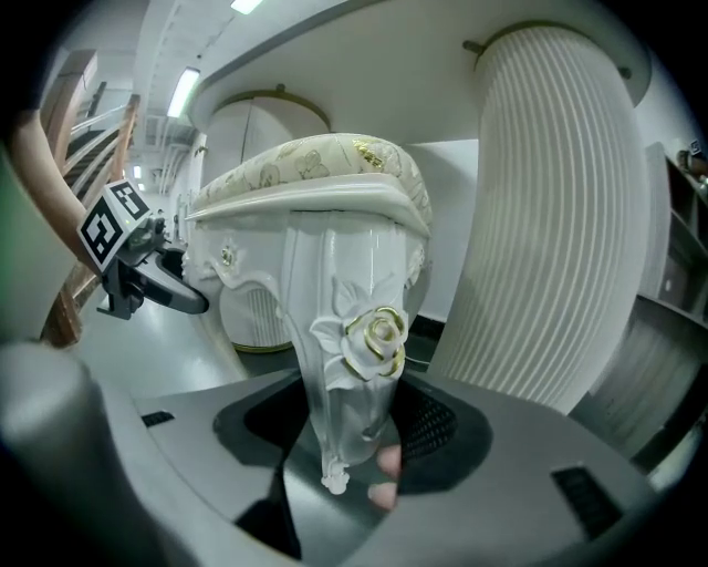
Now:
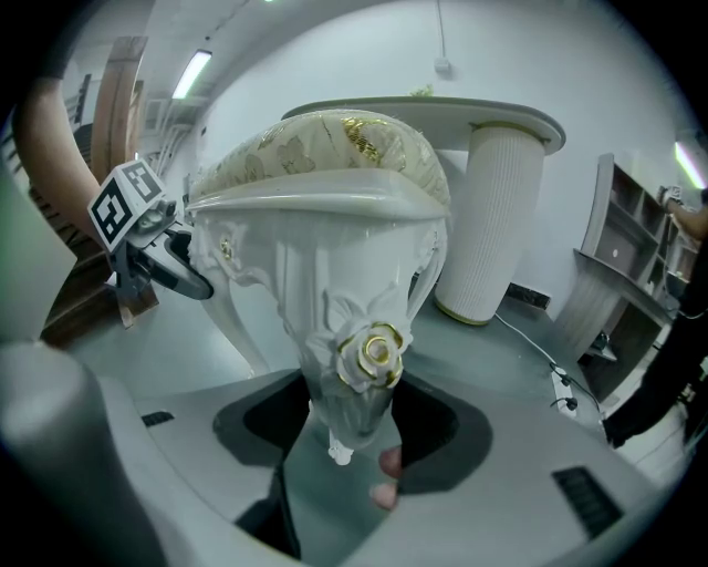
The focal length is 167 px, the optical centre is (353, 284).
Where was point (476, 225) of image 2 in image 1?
[455, 248]
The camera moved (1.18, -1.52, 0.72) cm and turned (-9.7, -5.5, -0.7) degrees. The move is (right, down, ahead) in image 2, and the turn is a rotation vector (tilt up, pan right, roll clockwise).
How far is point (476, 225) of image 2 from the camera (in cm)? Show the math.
In image 1: (455, 248)
Lens distortion: too large to triangulate
Depth ≈ 44.9 cm
